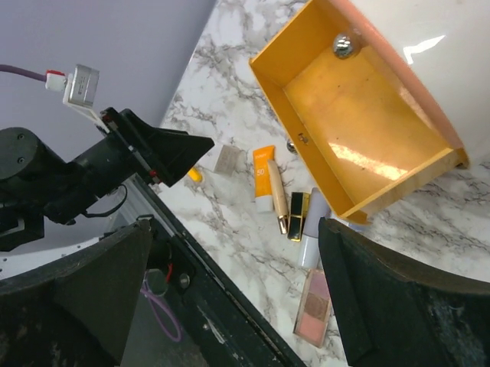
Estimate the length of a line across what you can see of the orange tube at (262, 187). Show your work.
True span ≈ 11.4 cm
Endpoints: (262, 212), (263, 148)
Apparent span = √((263 - 262)² + (212 - 148)²) = 64 px
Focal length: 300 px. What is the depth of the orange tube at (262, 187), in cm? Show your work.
Depth = focal length · true span / apparent span = 300 · 11.4 / 64 = 53.4 cm
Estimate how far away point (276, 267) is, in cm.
49.4
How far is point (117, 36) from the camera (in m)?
0.653
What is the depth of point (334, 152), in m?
0.350
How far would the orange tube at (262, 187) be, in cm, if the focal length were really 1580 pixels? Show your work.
Depth = focal length · true span / apparent span = 1580 · 11.4 / 64 = 281.4 cm
